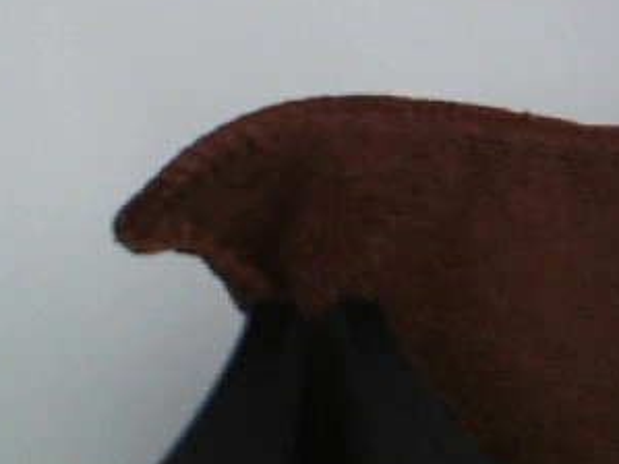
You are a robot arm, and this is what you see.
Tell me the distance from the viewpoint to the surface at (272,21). around 33.8 centimetres
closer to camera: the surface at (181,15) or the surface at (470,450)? the surface at (470,450)
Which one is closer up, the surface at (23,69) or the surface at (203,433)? the surface at (203,433)
